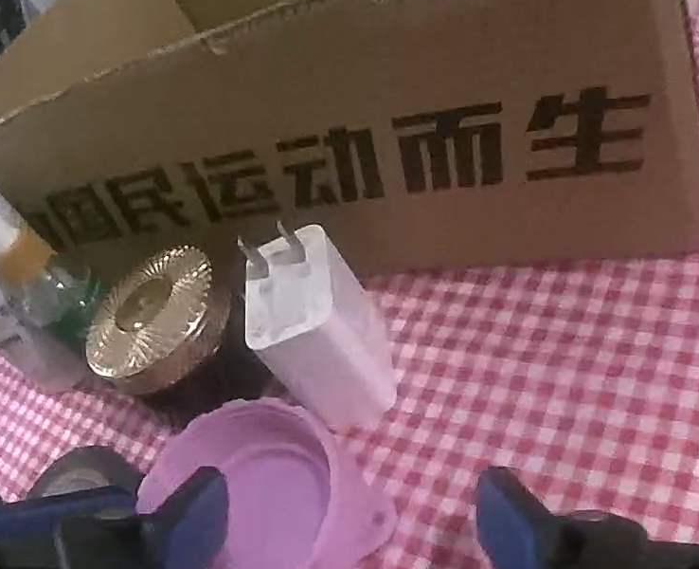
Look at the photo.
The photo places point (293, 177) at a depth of 22.2 cm.
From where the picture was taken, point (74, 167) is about 24.6 cm away.
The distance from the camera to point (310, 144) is 20.7 cm.
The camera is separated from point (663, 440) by 17.0 cm.
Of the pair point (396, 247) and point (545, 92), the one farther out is point (396, 247).
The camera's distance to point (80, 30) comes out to 35.5 cm.
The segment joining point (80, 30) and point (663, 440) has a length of 34.8 cm.
